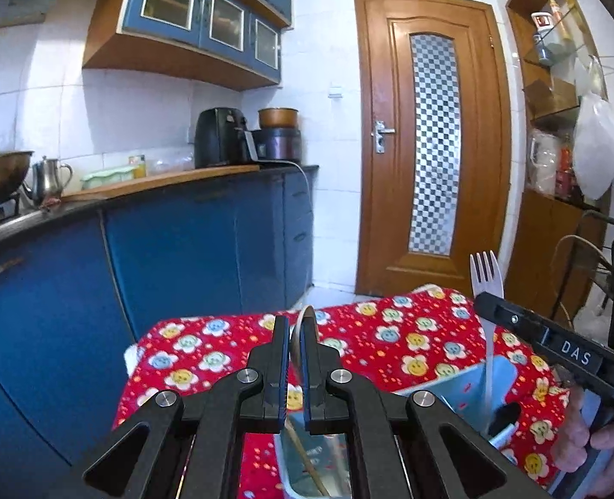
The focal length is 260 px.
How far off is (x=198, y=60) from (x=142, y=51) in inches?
11.15

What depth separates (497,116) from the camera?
1017 mm

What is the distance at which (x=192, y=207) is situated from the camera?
68.2 centimetres

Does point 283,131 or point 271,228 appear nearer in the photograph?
point 271,228

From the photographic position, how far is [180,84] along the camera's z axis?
3.417 ft

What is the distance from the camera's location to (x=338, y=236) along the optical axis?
159.9 cm

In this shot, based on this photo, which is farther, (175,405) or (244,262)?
(244,262)

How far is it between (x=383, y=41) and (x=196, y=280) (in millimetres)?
1519

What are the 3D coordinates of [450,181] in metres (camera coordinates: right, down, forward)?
(0.781, -0.370, 1.251)

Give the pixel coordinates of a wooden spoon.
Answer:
[295,341]

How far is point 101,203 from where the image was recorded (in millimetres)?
414

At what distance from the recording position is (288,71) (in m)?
1.36

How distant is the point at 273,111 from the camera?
4.151 ft

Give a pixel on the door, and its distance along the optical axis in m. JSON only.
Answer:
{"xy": [430, 142], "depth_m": 1.223}

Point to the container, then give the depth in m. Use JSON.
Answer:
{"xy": [302, 482], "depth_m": 0.151}

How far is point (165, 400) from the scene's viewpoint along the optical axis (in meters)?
0.06

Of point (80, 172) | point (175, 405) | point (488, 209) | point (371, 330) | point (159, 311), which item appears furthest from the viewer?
point (488, 209)

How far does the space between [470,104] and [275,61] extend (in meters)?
1.14

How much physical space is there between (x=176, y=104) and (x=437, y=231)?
5.067ft

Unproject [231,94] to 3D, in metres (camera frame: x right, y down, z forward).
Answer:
(-0.467, -0.988, 1.425)
